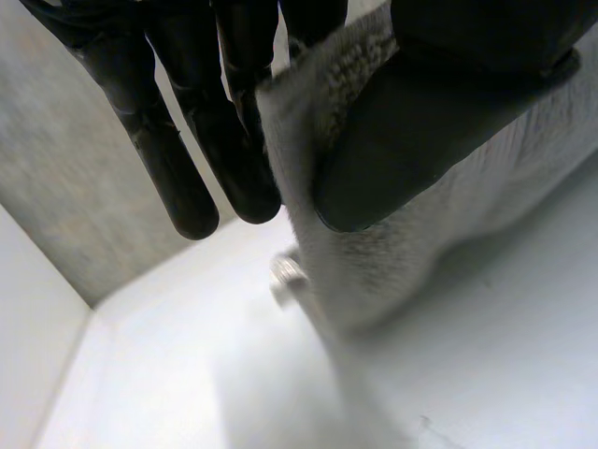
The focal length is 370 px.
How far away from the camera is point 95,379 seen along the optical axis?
0.438 m

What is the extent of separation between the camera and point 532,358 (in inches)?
7.89

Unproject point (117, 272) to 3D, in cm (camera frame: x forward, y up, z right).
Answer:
(67.6, -8.3, -33.8)

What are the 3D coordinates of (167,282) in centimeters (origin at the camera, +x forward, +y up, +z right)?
(60.3, -9.0, -21.8)

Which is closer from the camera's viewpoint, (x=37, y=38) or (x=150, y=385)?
(x=150, y=385)

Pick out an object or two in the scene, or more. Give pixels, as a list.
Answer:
- cloth (373,271)

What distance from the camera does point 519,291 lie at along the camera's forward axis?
24.0 cm

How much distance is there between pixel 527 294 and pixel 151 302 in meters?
0.502

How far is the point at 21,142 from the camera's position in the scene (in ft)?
1.907

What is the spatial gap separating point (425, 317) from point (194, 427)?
20.1 centimetres

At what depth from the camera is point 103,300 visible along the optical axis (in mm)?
670

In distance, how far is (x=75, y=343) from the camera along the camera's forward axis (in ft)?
1.792

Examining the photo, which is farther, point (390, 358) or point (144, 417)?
point (144, 417)

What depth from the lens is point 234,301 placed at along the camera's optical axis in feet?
1.440

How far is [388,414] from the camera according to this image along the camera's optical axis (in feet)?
0.709

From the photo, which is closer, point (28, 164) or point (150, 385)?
point (150, 385)

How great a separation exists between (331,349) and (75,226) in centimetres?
55.3

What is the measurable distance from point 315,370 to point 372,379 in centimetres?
5.0
